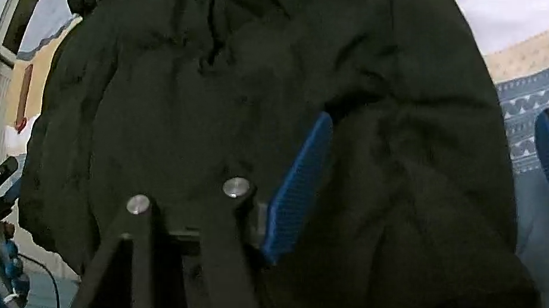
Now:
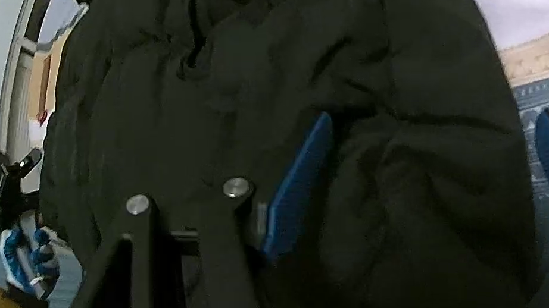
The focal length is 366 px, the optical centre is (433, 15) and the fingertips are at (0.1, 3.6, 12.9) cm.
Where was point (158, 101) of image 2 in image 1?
[172, 98]
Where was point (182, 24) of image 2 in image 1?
[200, 29]
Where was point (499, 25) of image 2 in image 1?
[481, 37]
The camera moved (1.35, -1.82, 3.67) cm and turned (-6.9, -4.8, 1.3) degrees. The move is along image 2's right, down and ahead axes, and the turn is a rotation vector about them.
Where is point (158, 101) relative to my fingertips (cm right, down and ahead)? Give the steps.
Same point in image 1: (172, 98)
Lens distortion: too large to triangulate
Depth: about 14.0 cm
Right of the camera: about -13.6 cm
Down from the camera: about 4.3 cm
Offset = (right, down, depth) - fingertips = (-13.6, 4.3, 14.0) - (0.1, 3.6, 12.9) = (-13.7, 0.7, 1.1) cm
Between the fingers? no
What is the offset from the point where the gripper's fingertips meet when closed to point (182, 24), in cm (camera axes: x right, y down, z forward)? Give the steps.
Same point in image 1: (200, 29)
Lens distortion: too large to triangulate
Depth: about 17.8 cm
Right of the camera: about -14.7 cm
Down from the camera: about 0.5 cm
Offset = (right, down, depth) - fingertips = (-14.7, 0.5, 17.8) - (0.1, 3.6, 12.9) = (-14.8, -3.1, 4.9) cm
Between the fingers? no
